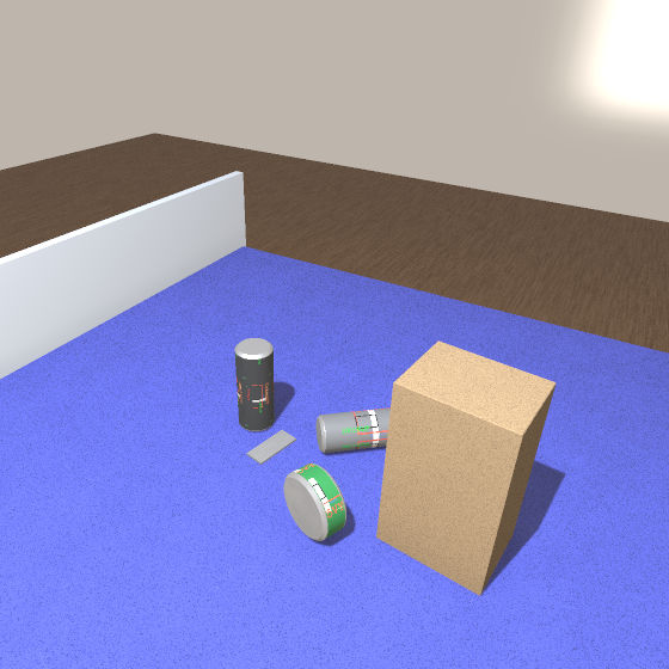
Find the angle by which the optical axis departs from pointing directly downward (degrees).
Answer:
59
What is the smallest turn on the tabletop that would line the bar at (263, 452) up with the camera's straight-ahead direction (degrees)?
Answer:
40
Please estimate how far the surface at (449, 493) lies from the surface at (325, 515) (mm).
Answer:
141
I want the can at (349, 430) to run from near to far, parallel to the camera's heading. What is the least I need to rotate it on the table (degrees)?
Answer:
77
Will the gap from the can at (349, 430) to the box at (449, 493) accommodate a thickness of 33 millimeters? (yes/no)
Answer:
Yes
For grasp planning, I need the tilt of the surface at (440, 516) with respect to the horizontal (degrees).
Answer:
90
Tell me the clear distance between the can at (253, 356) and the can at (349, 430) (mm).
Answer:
69
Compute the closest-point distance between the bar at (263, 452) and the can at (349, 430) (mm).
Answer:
30
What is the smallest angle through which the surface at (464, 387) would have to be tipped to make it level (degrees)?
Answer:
0
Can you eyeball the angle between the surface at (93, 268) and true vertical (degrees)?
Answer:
0
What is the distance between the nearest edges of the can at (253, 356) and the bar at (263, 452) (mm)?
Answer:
16
